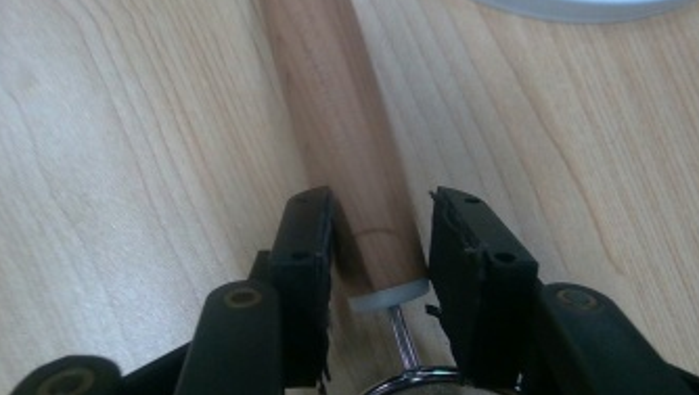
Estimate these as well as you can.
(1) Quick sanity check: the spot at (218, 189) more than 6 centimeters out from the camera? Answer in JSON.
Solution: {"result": true}
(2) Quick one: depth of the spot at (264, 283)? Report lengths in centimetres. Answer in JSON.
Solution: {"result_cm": 7.4}
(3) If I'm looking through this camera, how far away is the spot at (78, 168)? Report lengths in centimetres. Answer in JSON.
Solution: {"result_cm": 11.6}
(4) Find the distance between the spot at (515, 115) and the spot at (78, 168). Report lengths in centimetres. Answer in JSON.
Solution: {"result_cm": 12.6}
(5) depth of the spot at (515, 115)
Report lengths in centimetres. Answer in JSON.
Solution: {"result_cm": 14.3}
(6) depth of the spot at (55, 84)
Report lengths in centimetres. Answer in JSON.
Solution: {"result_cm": 11.7}
